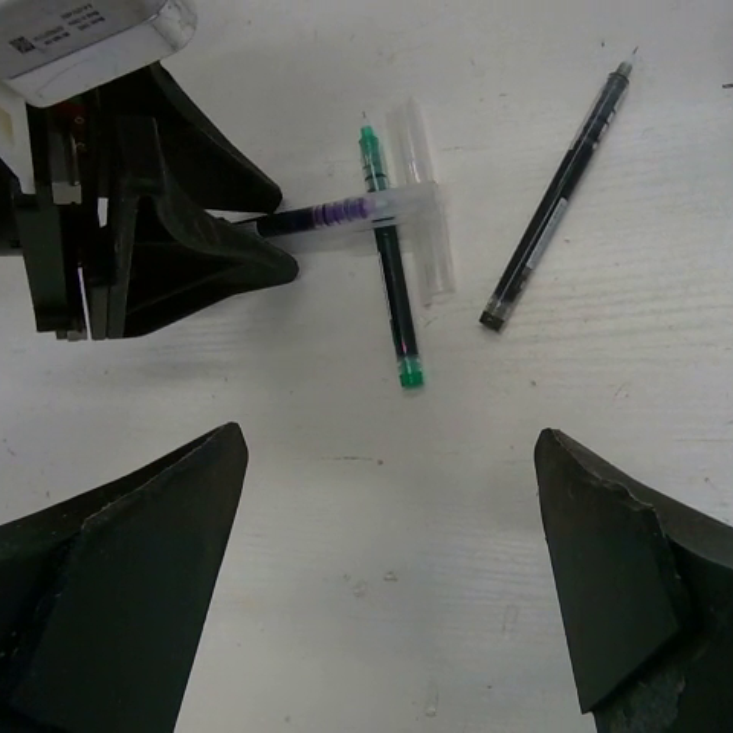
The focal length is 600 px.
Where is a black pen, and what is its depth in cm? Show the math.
Pixel: (578, 159)
Opposite edges: (490, 327), (635, 49)
Apparent size = √((635 − 490)² + (327 − 49)²) = 314 px
Physical size ≈ 12.5 cm
Distance = focal length × physical size ÷ apparent size = 600 × 12.5 ÷ 314 = 23.9 cm
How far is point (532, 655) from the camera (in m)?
0.234
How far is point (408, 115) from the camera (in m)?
0.262
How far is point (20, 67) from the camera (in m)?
0.122
